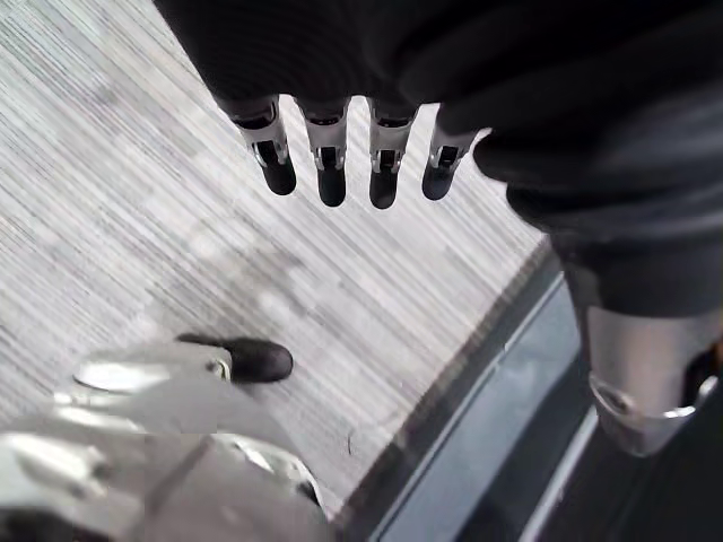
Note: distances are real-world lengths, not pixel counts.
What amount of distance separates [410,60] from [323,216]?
558 mm

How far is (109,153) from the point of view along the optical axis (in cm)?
53.3

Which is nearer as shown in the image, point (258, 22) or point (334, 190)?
point (258, 22)

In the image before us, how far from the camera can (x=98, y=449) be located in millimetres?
167

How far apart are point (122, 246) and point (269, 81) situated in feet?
1.879

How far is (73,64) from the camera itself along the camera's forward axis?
53.0 centimetres

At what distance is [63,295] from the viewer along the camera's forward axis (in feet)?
1.653

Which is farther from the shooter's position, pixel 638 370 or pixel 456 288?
pixel 456 288

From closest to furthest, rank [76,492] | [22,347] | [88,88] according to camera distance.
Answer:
1. [76,492]
2. [22,347]
3. [88,88]

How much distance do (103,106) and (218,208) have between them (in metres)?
0.230

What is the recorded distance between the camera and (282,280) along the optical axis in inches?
22.77

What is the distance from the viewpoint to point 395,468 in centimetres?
57.8

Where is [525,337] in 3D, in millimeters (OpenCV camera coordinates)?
(248, 90, 552)

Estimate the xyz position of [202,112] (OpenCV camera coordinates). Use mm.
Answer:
(-279, -279, 570)

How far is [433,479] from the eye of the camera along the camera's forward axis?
497 mm

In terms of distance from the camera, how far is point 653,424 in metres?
0.090

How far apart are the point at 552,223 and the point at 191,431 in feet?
0.762

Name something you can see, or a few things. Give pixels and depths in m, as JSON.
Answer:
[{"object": "floor", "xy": [134, 227], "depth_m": 0.534}]
